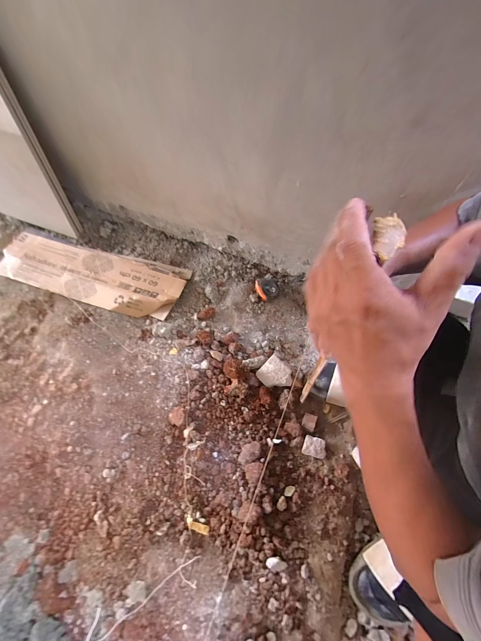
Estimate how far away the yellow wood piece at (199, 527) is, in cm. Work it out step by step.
Endpoints: (189, 524), (209, 531)
Real size ≈ 4.4 cm
Size in pixels = √((209 - 189)² + (531 - 524)²) = 21 px
Focal length ≈ 240 px
Depth = focal length · real size / size in pixels = 240 · 4.4 / 21 = 50.3 cm
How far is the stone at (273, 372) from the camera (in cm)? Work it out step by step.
Endpoints: (264, 362), (290, 386)
Real size ≈ 9.2 cm
Size in pixels = √((290 - 264)² + (386 - 362)²) = 35 px
Depth = focal length · real size / size in pixels = 240 · 9.2 / 35 = 63.1 cm
